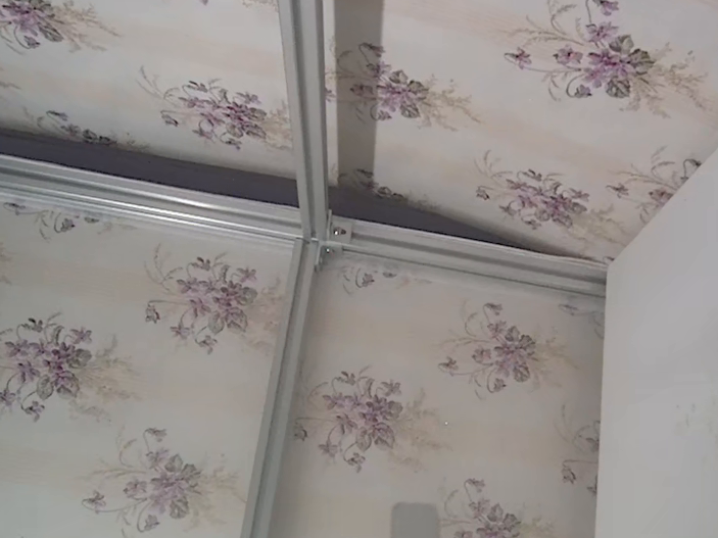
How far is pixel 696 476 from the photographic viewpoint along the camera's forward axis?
536mm

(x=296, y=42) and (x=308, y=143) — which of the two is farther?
(x=308, y=143)

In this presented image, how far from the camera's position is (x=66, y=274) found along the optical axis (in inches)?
35.55

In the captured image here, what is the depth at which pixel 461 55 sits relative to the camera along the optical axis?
2.211ft

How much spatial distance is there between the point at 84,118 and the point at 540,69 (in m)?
0.574

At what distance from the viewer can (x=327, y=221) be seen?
2.841ft

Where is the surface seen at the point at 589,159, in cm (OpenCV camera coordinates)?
(24.8, -10.5, 72.9)

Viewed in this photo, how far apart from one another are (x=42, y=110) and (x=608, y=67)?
681 mm

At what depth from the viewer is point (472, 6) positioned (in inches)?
24.40

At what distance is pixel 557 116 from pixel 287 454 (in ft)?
1.548

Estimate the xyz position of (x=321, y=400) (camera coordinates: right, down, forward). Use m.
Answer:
(-0.042, 0.157, 0.852)

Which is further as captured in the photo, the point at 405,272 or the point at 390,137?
the point at 405,272

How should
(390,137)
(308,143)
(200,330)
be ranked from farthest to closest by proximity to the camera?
(200,330), (390,137), (308,143)

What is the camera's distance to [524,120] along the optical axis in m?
0.720

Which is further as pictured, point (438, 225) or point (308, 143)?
point (438, 225)

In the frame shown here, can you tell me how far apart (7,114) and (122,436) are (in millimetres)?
418

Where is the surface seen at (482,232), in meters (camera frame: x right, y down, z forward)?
(0.172, -0.042, 0.930)

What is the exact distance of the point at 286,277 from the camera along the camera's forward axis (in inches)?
35.73

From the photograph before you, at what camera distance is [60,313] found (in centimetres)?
88.5

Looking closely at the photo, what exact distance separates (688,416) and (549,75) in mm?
318

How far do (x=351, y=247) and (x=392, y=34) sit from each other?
0.286 m

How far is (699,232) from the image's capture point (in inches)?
24.14

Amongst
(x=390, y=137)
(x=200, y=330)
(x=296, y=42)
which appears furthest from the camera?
(x=200, y=330)
